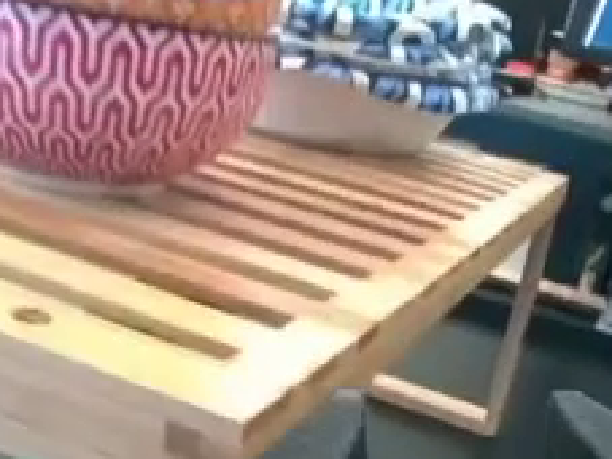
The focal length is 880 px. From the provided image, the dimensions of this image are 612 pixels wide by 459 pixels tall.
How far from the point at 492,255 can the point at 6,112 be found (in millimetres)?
175

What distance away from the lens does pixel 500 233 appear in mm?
329

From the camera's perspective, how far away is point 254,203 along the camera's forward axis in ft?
1.004

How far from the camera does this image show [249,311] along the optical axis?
212 millimetres

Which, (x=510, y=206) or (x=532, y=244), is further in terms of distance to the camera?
(x=532, y=244)

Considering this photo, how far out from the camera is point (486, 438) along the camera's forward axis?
523 mm

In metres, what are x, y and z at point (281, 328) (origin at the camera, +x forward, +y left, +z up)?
(0.204, 0.005, -0.023)

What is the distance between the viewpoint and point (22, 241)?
0.229 meters

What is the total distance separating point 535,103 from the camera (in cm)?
142.7

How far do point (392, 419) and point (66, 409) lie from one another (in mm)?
375

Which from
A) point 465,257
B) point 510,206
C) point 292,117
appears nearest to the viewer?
point 465,257

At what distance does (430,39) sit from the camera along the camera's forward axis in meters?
0.405

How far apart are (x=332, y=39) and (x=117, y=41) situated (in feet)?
0.529

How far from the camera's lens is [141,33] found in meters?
0.251

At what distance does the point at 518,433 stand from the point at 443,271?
0.308 m

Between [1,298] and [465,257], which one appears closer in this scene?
[1,298]

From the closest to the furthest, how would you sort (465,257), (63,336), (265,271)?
1. (63,336)
2. (265,271)
3. (465,257)

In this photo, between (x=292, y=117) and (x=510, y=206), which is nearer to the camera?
(x=510, y=206)

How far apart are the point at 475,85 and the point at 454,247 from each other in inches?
6.19

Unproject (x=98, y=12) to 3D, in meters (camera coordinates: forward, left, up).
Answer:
(0.247, 0.056, 0.059)

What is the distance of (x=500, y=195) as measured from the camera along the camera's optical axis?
15.29 inches

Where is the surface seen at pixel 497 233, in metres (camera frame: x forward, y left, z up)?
(0.324, -0.072, -0.002)

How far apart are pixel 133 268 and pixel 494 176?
9.79 inches
